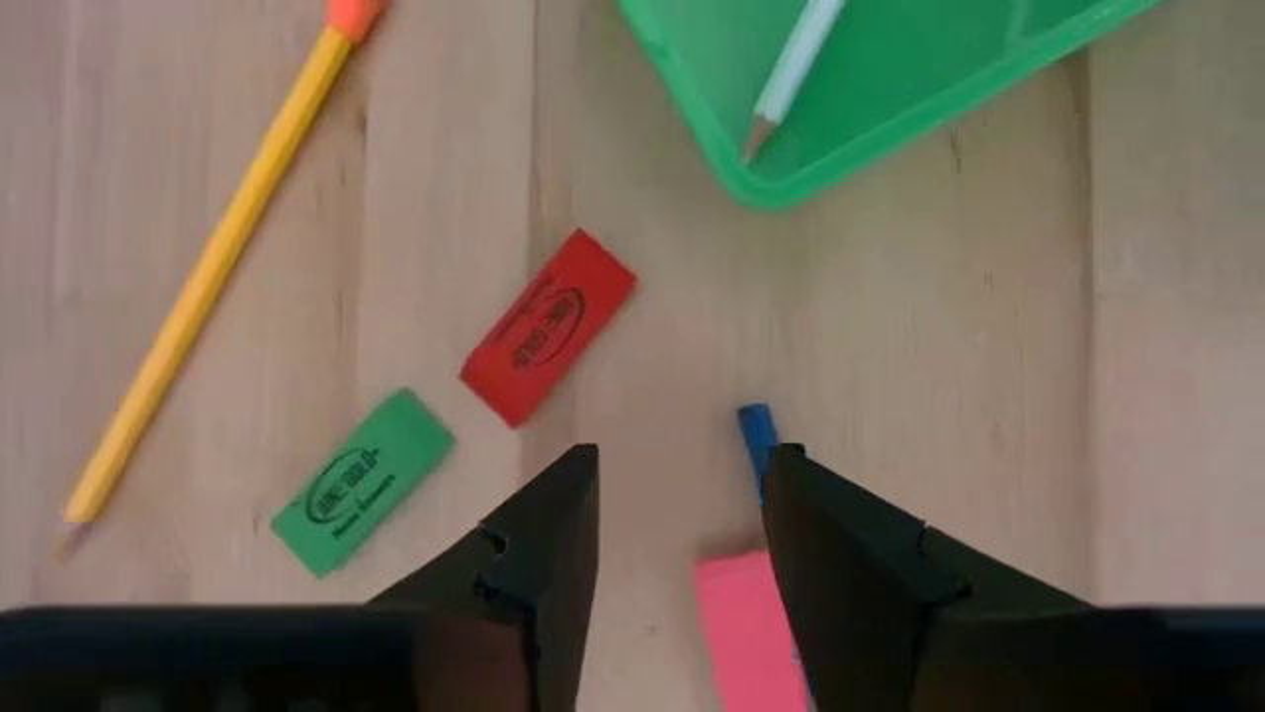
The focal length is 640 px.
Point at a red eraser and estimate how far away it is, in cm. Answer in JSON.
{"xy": [548, 325], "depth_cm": 15.9}
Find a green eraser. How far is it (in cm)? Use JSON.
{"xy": [364, 481], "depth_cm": 16.3}
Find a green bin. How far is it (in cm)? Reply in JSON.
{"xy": [868, 80], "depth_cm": 15.7}
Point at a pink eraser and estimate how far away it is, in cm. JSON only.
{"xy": [752, 637], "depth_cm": 15.4}
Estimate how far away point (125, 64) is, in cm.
18.3
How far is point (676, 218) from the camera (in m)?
0.16
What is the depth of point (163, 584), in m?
0.17
